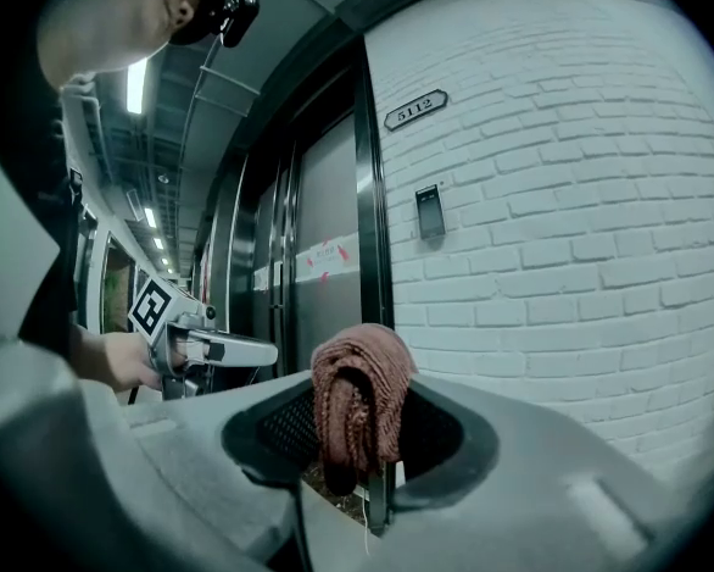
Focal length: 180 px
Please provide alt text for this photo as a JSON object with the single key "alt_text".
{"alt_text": "Fisheye view of a folded reddish-brown cloth held in a gripper in a corridor, with a person at the left, dark-framed doors and a white brick wall."}
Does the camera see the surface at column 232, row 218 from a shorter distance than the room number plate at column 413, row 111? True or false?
false
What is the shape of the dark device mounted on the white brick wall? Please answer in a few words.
An upright rectangle.
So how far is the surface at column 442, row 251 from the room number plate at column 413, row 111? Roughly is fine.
57cm
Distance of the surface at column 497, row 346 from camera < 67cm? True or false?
true
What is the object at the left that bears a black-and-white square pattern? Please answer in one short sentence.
It is a hand-held device with a fiducial marker attached to it.
